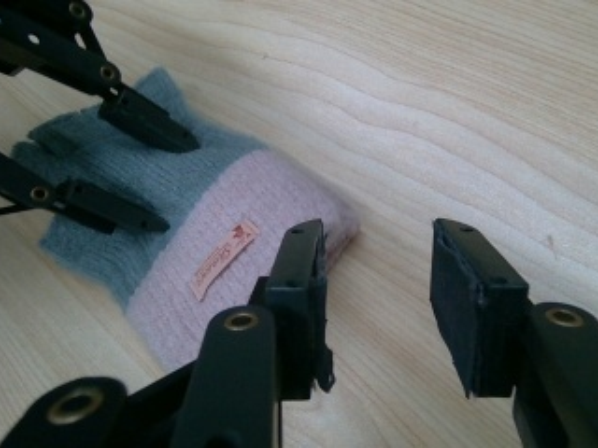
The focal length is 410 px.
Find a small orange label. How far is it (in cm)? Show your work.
Location: (245, 232)
Endpoints: (192, 291), (251, 224)
Size in the image = √((251 − 192)² + (291 − 224)²) = 89 px
Physical size ≈ 3.2 cm
Depth = focal length × physical size ÷ size in the image = 410 × 3.2 ÷ 89 = 14.7 cm
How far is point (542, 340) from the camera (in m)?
0.064
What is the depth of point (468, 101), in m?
0.185
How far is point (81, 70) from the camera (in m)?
0.153
